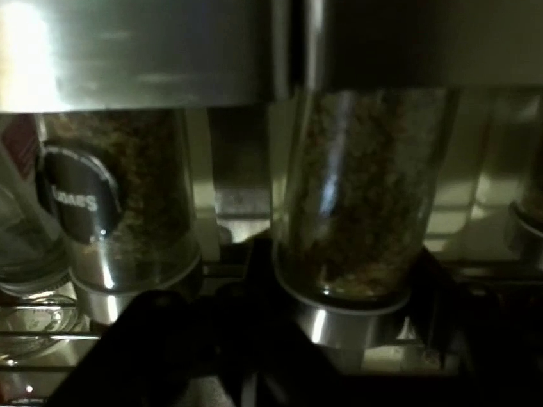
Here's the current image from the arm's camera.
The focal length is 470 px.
Relative to the camera, the Savory jar at (x=141, y=206) sits at a depth of 12.8 cm.
In camera coordinates, the shelf at (x=474, y=40) has a depth of 9.3 cm.
The segment joining the silver-capped spice bottle at (x=359, y=206) and point (x=107, y=196) has a length of 6.6 cm.
